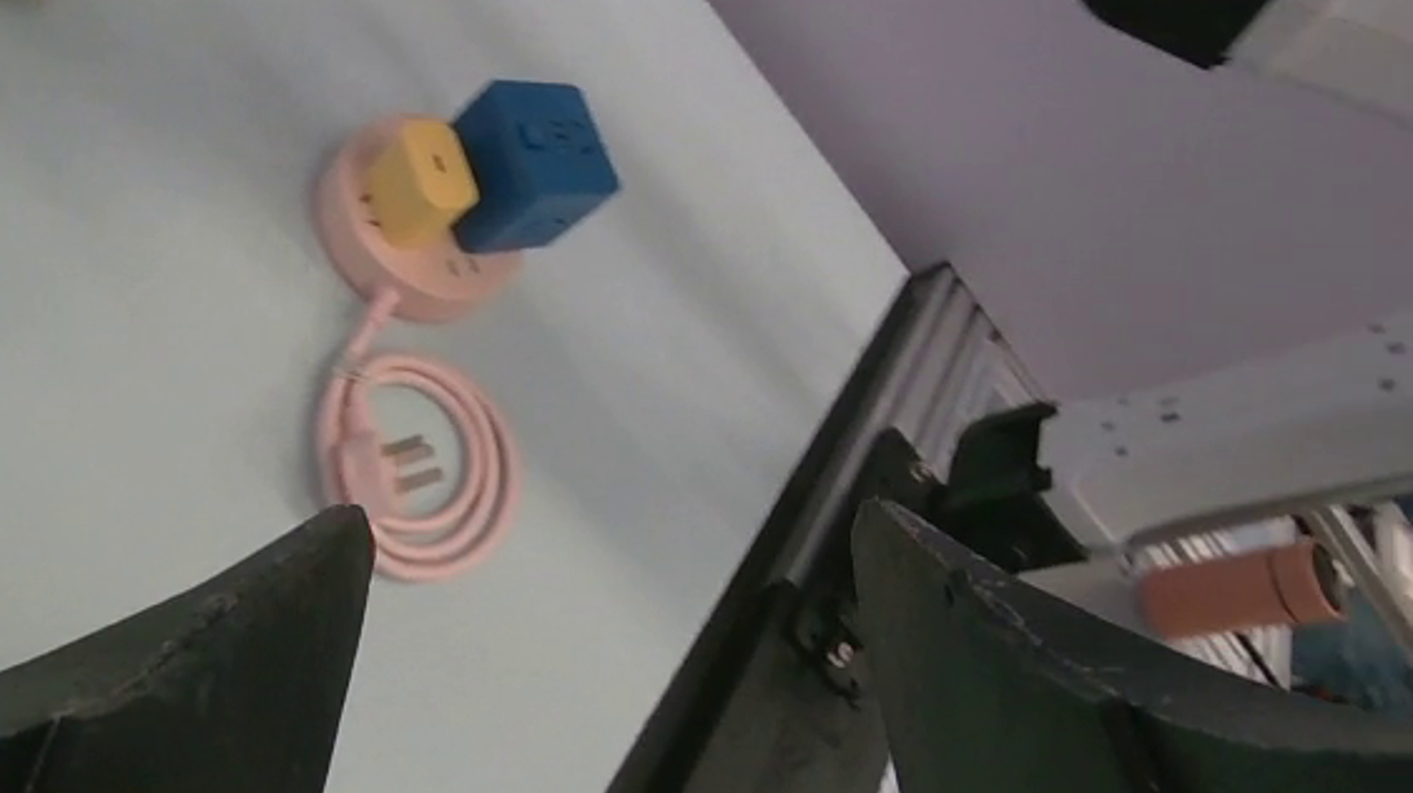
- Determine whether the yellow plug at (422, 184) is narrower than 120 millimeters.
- yes
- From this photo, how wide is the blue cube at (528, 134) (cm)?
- approx. 6.6 centimeters
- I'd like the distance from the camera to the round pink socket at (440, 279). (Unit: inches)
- approx. 18.3 inches
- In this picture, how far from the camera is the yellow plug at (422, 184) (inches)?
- approx. 16.6 inches
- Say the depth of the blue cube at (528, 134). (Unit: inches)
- approx. 17.4 inches
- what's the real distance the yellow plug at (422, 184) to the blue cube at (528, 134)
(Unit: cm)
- approx. 5.5 centimeters
